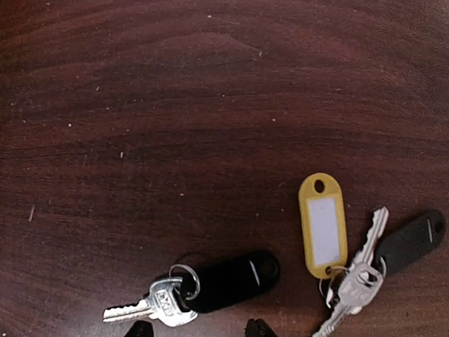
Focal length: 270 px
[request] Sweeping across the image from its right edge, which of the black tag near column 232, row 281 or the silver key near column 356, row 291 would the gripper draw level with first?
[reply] the silver key
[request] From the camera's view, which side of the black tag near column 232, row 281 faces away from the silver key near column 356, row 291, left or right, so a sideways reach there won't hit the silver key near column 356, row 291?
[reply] left
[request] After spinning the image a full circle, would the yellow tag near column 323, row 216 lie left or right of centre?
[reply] right
